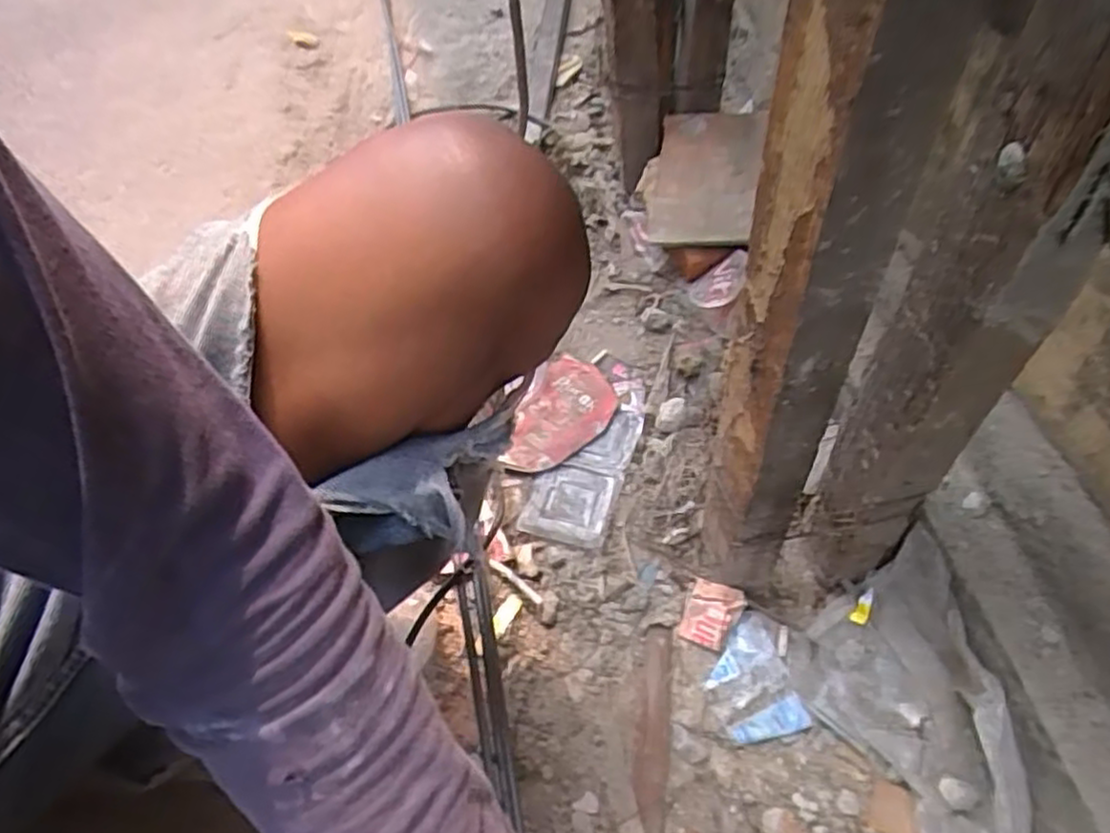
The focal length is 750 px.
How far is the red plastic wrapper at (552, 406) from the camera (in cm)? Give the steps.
Edges: (591, 363), (532, 473)
Real size ≈ 12.4 cm
Size in pixels = √((591 - 532)² + (473 - 363)²) = 125 px
Depth = focal length · real size / size in pixels = 750 · 12.4 / 125 = 74.4 cm
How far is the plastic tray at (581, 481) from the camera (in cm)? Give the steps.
Edges: (626, 409), (578, 547)
Real size ≈ 14.0 cm
Size in pixels = √((626 - 578)² + (547 - 409)²) = 146 px
Depth = focal length · real size / size in pixels = 750 · 14.0 / 146 = 71.9 cm
